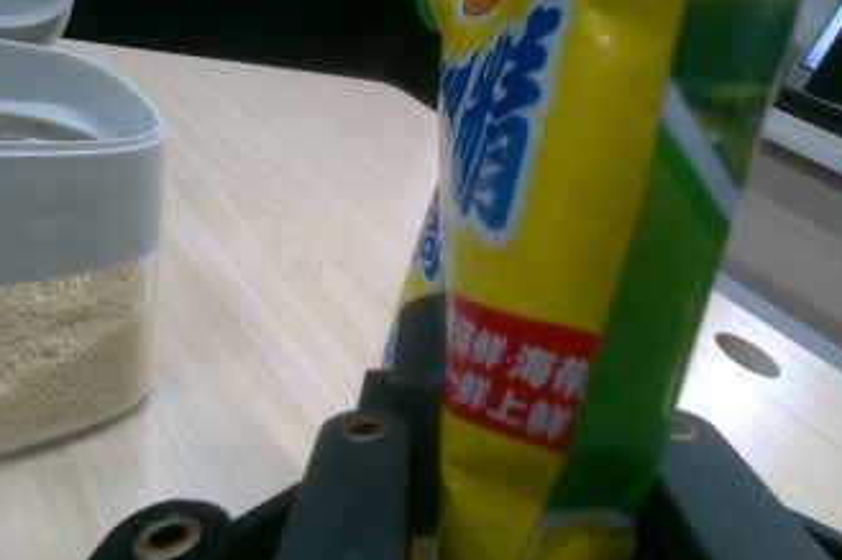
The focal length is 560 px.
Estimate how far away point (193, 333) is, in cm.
24.3
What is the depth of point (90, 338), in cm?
16.7
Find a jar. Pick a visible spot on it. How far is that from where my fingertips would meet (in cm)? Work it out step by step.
Where the fingertips would meet: pixel (477, 334), depth ≈ 11.2 cm
Jar: pixel (37, 259), depth ≈ 13.6 cm
Forward = object depth − fingertip depth = 13.6 − 11.2 = 2.4 cm
Right of the fingertips ≈ -10.6 cm
Down from the fingertips ≈ -1.7 cm
Total distance = √(forward² + right² + down²) = √(2.4² + (-10.6)² + (-1.7)²) = 11.0 cm
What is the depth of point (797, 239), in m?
1.23
